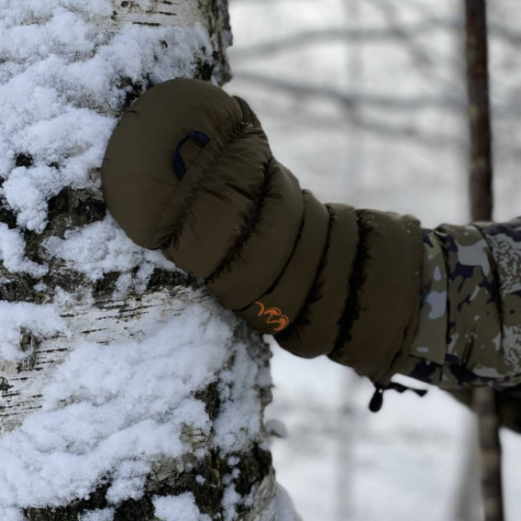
Seen from the camera, the spot at pixel x=116, y=370 lies at a depth of 25.7 inches.
Out of the dark blue stitching detail at x=177, y=152 and the black drawstring toggle at x=394, y=387, closest to the camera is the dark blue stitching detail.
Along the camera's viewing axis, the olive green mitten at x=264, y=231 is 26.3 inches out.
The z-distance from the camera to the orange logo at x=273, y=316 is 27.6 inches.
Measured from the camera, the spot at pixel x=185, y=171 is 25.6 inches away.
Seen from the camera, the spot at pixel x=25, y=424 lies at a depth of 25.4 inches.
Seen from the camera, the spot at pixel x=62, y=311 lies at a depth of 25.6 inches.
